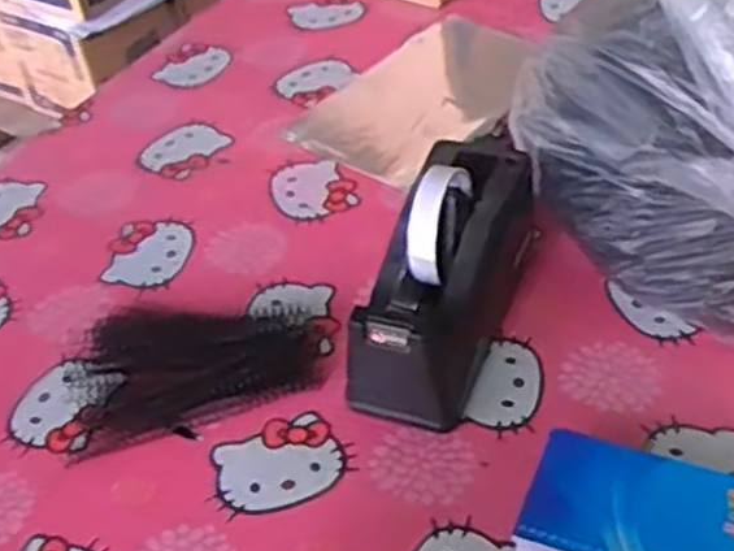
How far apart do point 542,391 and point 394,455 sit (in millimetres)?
112

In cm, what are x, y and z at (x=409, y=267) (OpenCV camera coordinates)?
(3.0, -0.6, 65.1)

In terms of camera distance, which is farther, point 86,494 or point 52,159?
point 52,159

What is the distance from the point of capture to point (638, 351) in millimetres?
679

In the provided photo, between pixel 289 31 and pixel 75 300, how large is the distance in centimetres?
44.0

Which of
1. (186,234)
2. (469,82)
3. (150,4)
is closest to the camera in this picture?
(186,234)

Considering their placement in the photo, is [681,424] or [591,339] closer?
[681,424]

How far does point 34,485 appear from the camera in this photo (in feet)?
2.193

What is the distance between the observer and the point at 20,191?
36.75 inches

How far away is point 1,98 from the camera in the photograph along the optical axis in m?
2.715

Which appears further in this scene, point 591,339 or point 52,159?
point 52,159

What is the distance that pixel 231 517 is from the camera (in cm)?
62.8

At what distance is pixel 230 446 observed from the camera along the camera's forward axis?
0.667 m

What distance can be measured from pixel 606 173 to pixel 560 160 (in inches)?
1.64

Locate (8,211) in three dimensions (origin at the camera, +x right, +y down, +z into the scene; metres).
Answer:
(-0.327, -0.059, 0.918)

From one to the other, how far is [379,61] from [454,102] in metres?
0.091

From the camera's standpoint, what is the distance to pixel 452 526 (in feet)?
1.960

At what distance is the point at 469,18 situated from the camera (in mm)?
1089

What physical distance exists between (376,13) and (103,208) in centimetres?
39.7

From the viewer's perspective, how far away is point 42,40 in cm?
252.3

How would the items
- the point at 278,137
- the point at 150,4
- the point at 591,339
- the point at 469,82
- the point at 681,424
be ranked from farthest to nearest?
the point at 150,4, the point at 469,82, the point at 278,137, the point at 591,339, the point at 681,424

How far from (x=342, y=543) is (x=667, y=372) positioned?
0.253m

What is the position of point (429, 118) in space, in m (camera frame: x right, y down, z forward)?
(0.067, -0.166, 1.027)
